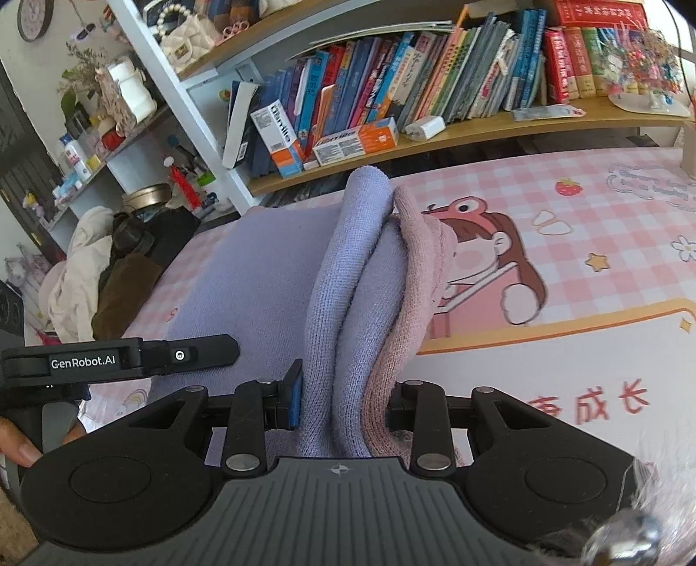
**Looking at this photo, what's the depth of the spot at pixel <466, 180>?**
16.2 inches

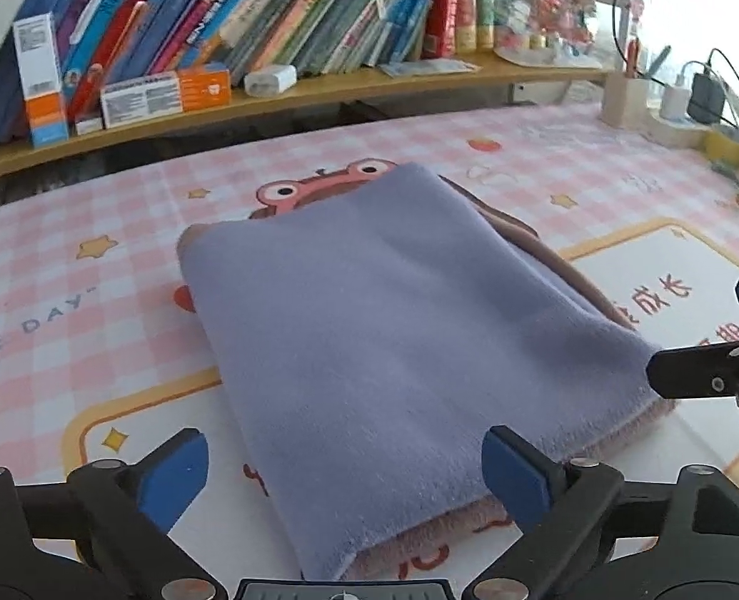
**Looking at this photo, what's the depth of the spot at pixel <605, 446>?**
8.9 inches

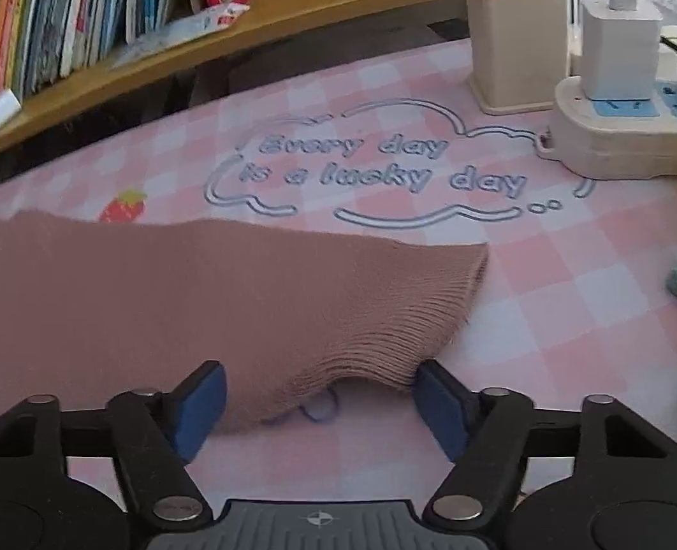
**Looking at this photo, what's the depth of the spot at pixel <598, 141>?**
7.4 inches

